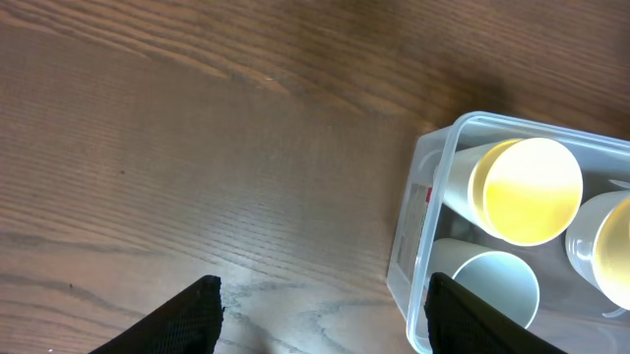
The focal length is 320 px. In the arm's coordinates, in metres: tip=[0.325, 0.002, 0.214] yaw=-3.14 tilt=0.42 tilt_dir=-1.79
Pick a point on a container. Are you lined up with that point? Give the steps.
Container: pixel (581, 323)
Going straight down, the gripper lands at: (295, 200)
Gap right in the picture ~ 0.321 m
Gap up in the picture ~ -0.139 m
Picture right, in the arm's axes = (cos(yaw), sin(yaw)) = (cos(-3.14), sin(-3.14)) = (-1.000, -0.002)
Picture up, in the arm's axes = (-sin(yaw), cos(yaw)) = (0.002, -1.000)
Move = gap right * picture right + gap up * picture up = 0.321 * (-1.000, -0.002) + (-0.139) * (0.002, -1.000) = (-0.321, 0.138) m
Goal = tip + move = (0.325, 0.002) + (-0.321, 0.138) = (0.004, 0.140) m
Distance to move = sqrt((-0.321)**2 + 0.138**2) = 0.349 m
Lined up (within 0.02 m)? 0.349 >= 0.02, so no
